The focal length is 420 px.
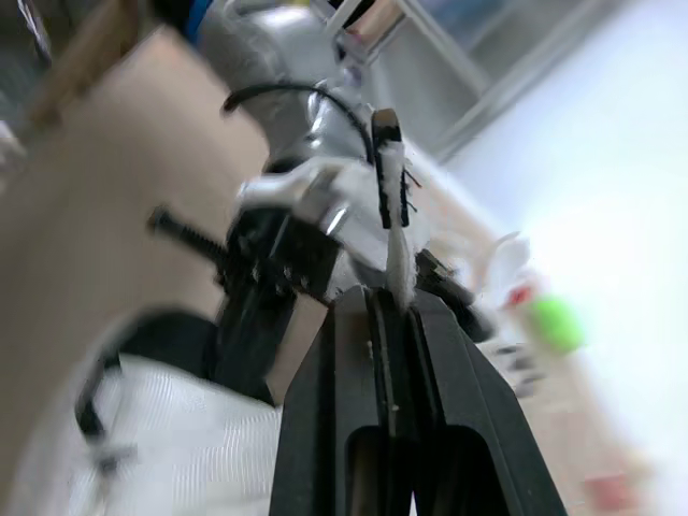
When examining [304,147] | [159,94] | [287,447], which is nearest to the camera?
[287,447]

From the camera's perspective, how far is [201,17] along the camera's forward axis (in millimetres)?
255

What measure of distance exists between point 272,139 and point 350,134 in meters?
0.047

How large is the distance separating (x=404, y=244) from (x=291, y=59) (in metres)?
0.185

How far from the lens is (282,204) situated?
16.7 centimetres

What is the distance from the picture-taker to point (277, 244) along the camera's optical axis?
6.74 inches

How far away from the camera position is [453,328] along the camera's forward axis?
7.4 cm

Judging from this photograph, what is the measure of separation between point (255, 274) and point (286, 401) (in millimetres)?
127

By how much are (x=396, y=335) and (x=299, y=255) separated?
0.102m

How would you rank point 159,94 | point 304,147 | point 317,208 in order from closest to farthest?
point 317,208 → point 304,147 → point 159,94

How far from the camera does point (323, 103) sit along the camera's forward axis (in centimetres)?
22.5

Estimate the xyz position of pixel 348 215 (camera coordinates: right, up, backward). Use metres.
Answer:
(0.002, 0.016, -0.154)

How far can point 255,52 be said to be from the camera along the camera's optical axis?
23.3 cm

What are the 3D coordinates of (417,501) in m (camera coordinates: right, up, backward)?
(0.011, -0.036, -0.063)

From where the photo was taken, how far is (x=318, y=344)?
0.073 metres

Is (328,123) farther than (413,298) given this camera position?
Yes

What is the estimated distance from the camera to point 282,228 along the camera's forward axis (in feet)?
0.555

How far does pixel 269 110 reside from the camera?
239mm

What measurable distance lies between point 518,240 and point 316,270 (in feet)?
1.139

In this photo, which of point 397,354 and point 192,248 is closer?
point 397,354

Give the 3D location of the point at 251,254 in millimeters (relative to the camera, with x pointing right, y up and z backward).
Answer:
(-40, 2, -182)

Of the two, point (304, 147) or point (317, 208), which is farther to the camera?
point (304, 147)
